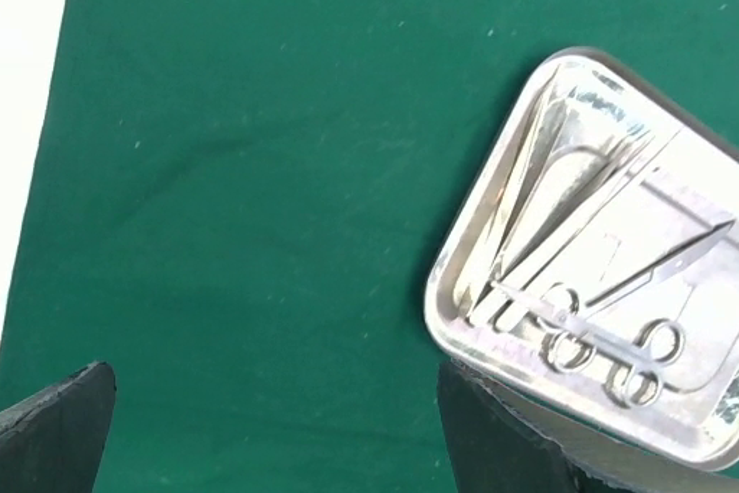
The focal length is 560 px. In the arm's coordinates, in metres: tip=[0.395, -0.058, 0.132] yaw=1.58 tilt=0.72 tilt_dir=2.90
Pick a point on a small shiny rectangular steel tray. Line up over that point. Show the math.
Small shiny rectangular steel tray: at (594, 149)
Where the gripper would land: (234, 292)
Offset right in the picture ≈ 0.186 m
Offset up in the picture ≈ 0.067 m
Picture right, in the arm's axes = (cos(yaw), sin(yaw)) = (cos(1.58), sin(1.58)) = (-0.009, 1.000)
Picture up, in the arm's axes = (-sin(yaw), cos(yaw)) = (-1.000, -0.009)
Move = offset right · picture right + offset up · picture up = 0.186 · (-0.009, 1.000) + 0.067 · (-1.000, -0.009) = (-0.069, 0.185) m
New position = tip + move = (0.395, -0.058) + (-0.069, 0.185) = (0.326, 0.127) m
Distance to move = √((-0.069)² + 0.185²) = 0.197 m
Already lined up (within 0.02 m)? 0.197 ≥ 0.02, so no
